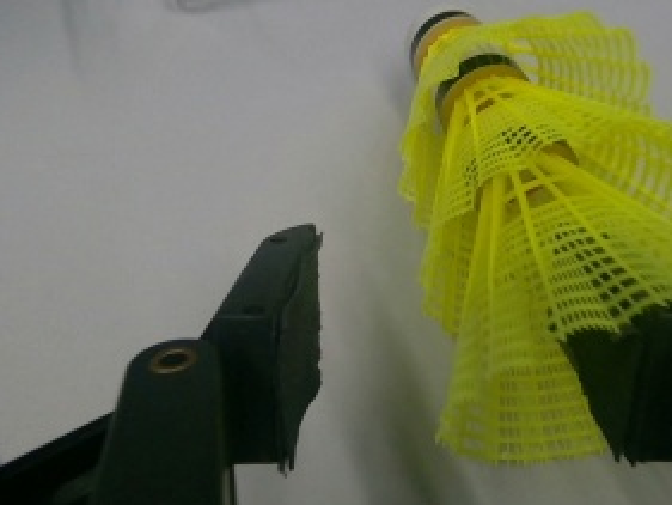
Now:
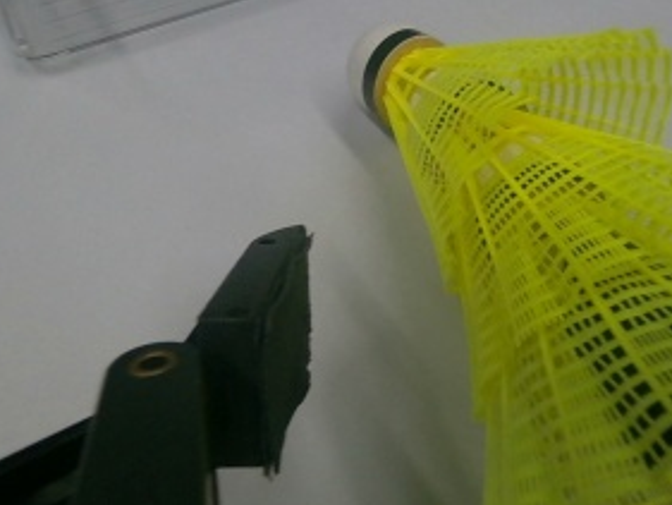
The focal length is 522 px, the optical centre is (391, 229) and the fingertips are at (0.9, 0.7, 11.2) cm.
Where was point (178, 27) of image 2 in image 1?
out of view
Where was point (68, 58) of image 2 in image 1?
[206, 2]
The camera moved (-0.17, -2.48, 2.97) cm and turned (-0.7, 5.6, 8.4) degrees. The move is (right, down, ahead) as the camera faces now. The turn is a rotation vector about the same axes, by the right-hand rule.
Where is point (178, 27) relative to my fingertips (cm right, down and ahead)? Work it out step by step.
Match in image 1: out of view, so can't triangulate
Estimated depth ≈ 17.7 cm
Right of the camera = (x - centre x) * depth / focal length = (178 - 391) * 17.7 / 522 = -7.2 cm
Down from the camera = (y - centre y) * depth / focal length = (27 - 229) * 17.7 / 522 = -6.8 cm
From the fingertips = (right, down, depth) - fingertips = (-7.2, -6.8, 17.7) - (0.9, 0.7, 11.2) = (-8.1, -7.5, 6.5) cm
Between the fingers? no
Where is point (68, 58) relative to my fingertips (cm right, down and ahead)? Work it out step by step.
Match in image 1: (206, 2)
Lens distortion: small
With the camera's turn undone = (206, 2) rotated by (0.7, -5.6, -8.4) degrees = (111, 19)
Shift in x = 111 - 68 = 43 px
Pixels from centre = 111 - 391 = -280 px
Depth = (focal length * move right - pixels from centre * move ahead) / shift = (522 * (-0.17) - (-280) * 2.97) / 43 = (-88.74 - (-831.6)) / 43 = 742.86 / 43 = 17.3 cm
Right of the camera = (x - centre x) * depth / focal length = (68 - 391) * 17.3 / 522 = -10.7 cm
Down from the camera = (y - centre y) * depth / focal length = (58 - 229) * 17.3 / 522 = -5.7 cm
From the fingertips = (right, down, depth) - fingertips = (-10.7, -5.7, 17.3) - (0.9, 0.7, 11.2) = (-11.6, -6.4, 6.1) cm
Between the fingers? no
